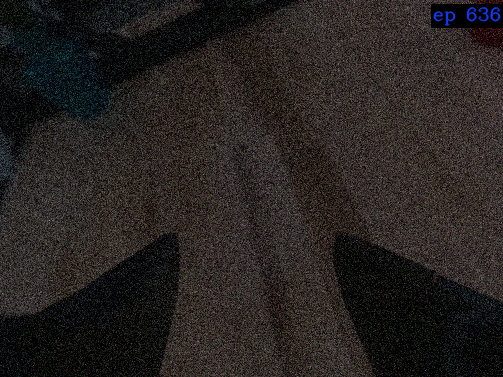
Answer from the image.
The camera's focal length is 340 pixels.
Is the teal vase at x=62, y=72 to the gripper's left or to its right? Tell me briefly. Left, as far as I can tell.
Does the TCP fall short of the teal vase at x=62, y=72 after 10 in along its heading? Yep.
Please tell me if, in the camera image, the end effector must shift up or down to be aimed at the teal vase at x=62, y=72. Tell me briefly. Up, toward the teal vase at x=62, y=72.
